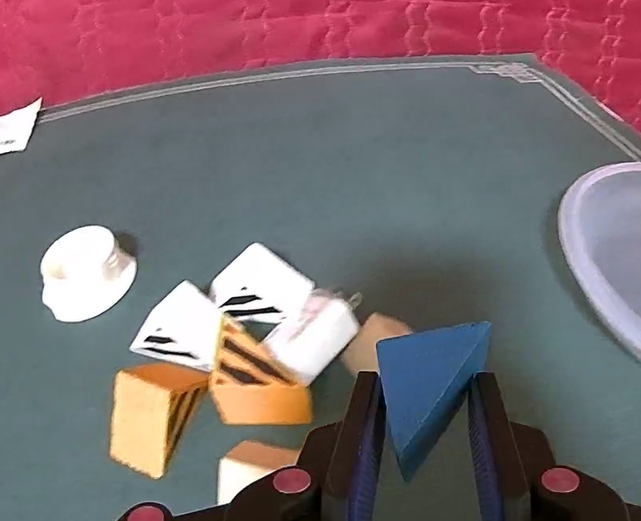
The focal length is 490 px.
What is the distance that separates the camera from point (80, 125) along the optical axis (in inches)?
18.43

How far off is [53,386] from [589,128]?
0.494 meters

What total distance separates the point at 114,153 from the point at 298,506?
40.6 cm

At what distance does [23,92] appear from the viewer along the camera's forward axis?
1.657 feet

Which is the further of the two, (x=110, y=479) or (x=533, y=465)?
(x=110, y=479)

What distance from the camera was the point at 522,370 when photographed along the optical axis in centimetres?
22.5

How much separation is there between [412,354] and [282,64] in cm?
51.5

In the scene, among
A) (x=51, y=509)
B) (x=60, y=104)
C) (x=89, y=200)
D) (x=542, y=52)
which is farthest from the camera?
(x=542, y=52)

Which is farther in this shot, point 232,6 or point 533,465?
point 232,6

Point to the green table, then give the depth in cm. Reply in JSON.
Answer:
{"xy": [282, 169], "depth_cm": 37.6}

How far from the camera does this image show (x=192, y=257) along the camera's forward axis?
302mm

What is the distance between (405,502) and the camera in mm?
181

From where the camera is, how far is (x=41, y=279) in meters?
0.293

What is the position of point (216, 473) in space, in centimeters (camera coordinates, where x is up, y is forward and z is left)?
(-9.0, 19.6, 4.8)

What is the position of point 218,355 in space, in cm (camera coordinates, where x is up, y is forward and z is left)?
(-4.0, 20.7, 4.5)

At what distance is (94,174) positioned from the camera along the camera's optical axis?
38.8 centimetres

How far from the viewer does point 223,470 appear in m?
0.180

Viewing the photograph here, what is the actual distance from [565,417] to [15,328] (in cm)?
31.1
